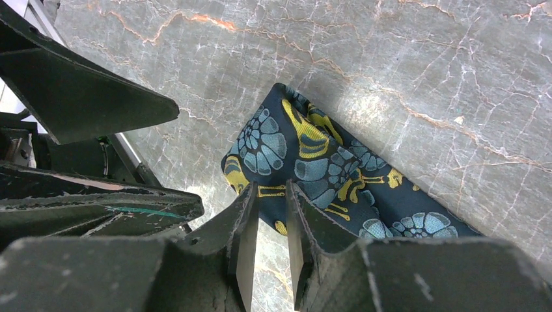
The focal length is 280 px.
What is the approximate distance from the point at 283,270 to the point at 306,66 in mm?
154

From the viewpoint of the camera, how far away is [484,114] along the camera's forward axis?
0.492 feet

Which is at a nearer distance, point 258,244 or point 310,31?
point 310,31

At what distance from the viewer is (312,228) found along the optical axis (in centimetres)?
8.7

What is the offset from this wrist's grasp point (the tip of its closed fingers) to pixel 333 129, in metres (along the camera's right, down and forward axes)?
(0.040, -0.035, 0.035)

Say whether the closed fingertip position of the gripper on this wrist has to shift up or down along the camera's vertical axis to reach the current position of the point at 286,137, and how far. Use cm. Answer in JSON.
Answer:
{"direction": "up", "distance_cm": 2.7}

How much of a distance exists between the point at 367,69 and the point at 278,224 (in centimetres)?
11.2

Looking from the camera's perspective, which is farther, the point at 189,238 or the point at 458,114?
the point at 458,114

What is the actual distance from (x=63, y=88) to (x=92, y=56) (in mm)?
239

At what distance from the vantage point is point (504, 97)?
14.5 centimetres

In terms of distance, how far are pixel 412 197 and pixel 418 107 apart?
54mm

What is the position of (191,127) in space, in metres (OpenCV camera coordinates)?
(-0.078, -0.027, 0.262)

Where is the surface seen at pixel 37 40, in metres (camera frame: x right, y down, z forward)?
(-0.117, -0.057, 0.138)

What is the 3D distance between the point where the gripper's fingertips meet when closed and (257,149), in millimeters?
25

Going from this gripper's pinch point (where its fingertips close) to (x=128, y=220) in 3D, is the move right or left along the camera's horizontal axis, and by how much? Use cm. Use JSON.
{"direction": "left", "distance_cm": 6.0}

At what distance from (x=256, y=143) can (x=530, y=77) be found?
0.144 meters

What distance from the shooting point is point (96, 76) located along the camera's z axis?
0.155 metres

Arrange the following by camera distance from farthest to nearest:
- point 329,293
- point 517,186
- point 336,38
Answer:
point 336,38 → point 517,186 → point 329,293

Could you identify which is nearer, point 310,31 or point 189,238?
point 189,238

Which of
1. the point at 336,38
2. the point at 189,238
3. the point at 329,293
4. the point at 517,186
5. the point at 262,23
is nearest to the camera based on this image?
the point at 329,293

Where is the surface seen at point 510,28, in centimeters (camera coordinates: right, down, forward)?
(12.1, -6.6, 14.3)

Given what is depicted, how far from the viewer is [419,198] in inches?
6.41

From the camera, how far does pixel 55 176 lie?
0.097 m

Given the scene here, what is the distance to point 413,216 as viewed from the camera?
164mm

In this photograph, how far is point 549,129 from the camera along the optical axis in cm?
13.7

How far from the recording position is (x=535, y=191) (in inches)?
5.53

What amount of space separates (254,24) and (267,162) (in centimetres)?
12.8
